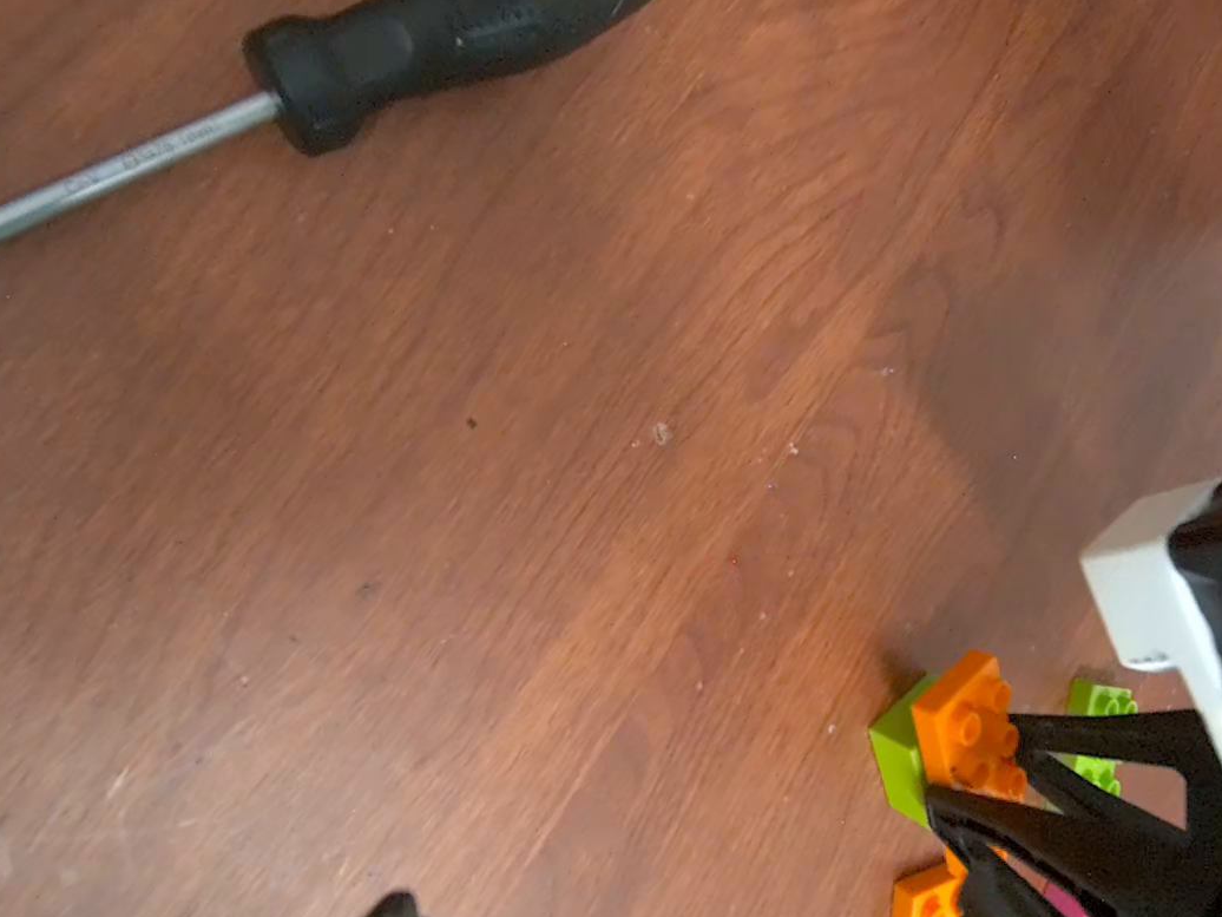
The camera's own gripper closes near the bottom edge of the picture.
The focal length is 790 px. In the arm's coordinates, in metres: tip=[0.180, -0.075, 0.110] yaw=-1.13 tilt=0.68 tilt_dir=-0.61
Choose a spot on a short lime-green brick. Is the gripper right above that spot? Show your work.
Short lime-green brick: at (892, 752)
Spot straight below the gripper: (440, 625)
Error right in the image ≈ 0.139 m
Error up in the image ≈ -0.066 m
Image right, in the arm's axes = (cos(yaw), sin(yaw)) = (cos(-1.13), sin(-1.13)) = (0.427, -0.904)
Image up, in the arm's axes = (-sin(yaw), cos(yaw)) = (0.904, 0.427)
Move = error right * image right + error up * image up = 0.139 * (0.427, -0.904) + (-0.066) * (0.904, 0.427) = (0.000, -0.154) m
New position = tip + move = (0.180, -0.075) + (0.000, -0.154) = (0.180, -0.229) m
Length of the move = sqrt(0.000^2 + (-0.154)^2) = 0.154 m
Lined up (within 0.02 m)? 0.154 >= 0.02, so no
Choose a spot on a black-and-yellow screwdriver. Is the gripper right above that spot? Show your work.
Black-and-yellow screwdriver: at (448, 15)
Spot straight below the gripper: (440, 625)
Error right in the image ≈ 0.001 m
Error up in the image ≈ 0.118 m
Image right, in the arm's axes = (cos(yaw), sin(yaw)) = (cos(-1.13), sin(-1.13)) = (0.427, -0.904)
Image up, in the arm's axes = (-sin(yaw), cos(yaw)) = (0.904, 0.427)
Move = error right * image right + error up * image up = 0.001 * (0.427, -0.904) + 0.118 * (0.904, 0.427) = (0.107, 0.049) m
New position = tip + move = (0.180, -0.075) + (0.107, 0.049) = (0.287, -0.026) m
Length of the move = sqrt(0.107^2 + 0.049^2) = 0.118 m
Lined up (within 0.02 m)? 0.118 >= 0.02, so no
